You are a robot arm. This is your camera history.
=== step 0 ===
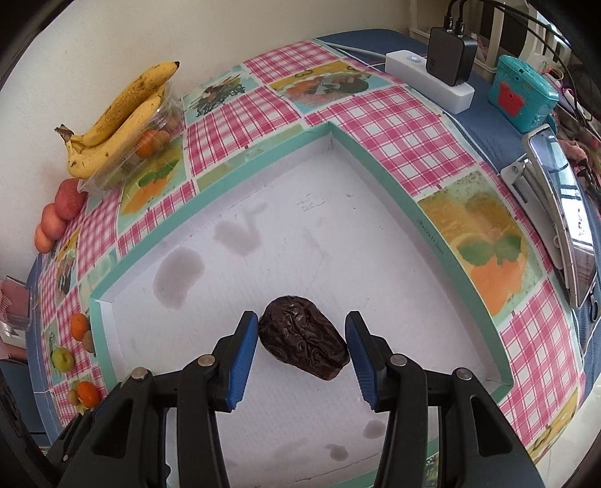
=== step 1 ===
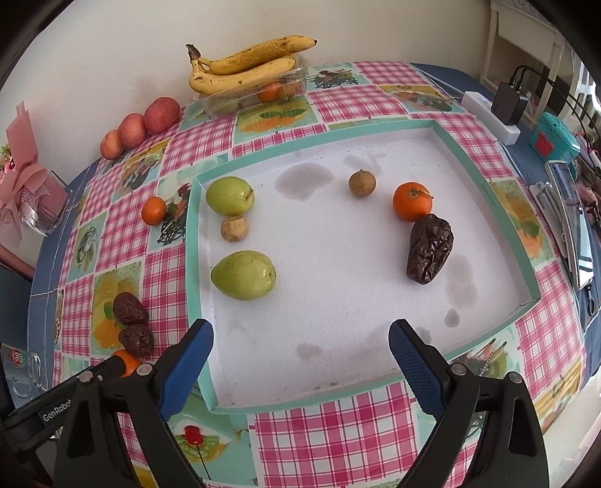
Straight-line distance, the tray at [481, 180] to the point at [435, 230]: 4.1 in.
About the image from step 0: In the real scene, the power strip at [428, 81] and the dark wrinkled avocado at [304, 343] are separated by 11.4 in, point to point.
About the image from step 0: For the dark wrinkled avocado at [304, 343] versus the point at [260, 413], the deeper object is the point at [260, 413].
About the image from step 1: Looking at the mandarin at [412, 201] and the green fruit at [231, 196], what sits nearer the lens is the mandarin.
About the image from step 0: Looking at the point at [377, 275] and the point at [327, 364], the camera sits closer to the point at [327, 364].
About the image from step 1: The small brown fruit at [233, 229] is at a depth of 7.8 in.
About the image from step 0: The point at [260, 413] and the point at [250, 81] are 15.3 in apart.
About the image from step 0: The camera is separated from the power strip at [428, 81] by 6.7 in.
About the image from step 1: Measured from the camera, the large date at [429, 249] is 6.1 in away.
